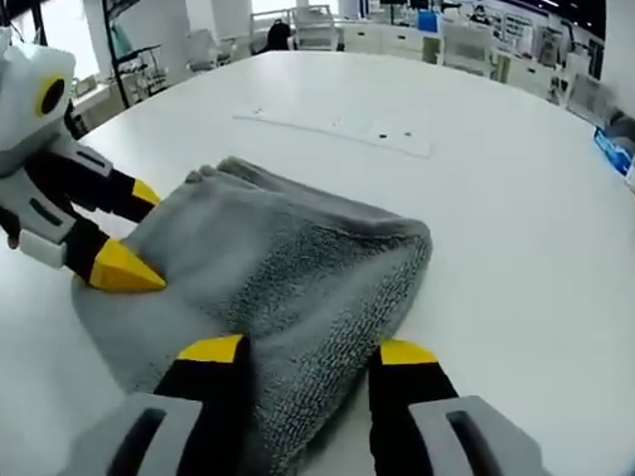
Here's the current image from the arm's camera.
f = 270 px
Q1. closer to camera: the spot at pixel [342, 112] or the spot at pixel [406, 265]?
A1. spot at pixel [406, 265]

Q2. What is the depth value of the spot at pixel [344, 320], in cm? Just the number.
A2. 10.5

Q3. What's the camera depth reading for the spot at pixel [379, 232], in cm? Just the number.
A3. 13.6

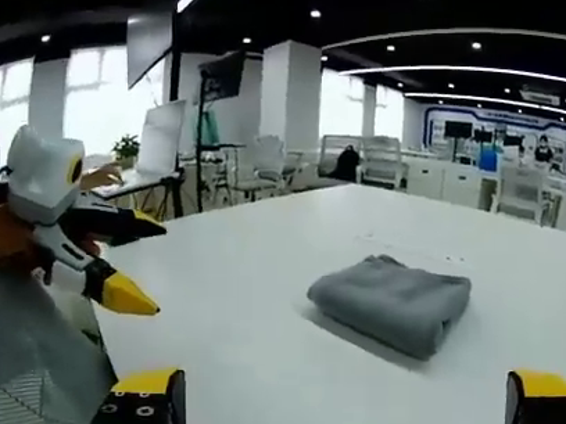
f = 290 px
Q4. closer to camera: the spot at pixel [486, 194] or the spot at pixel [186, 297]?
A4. spot at pixel [186, 297]

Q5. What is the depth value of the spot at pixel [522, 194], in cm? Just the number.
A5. 203.2

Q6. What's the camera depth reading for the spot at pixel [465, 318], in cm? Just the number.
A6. 33.8

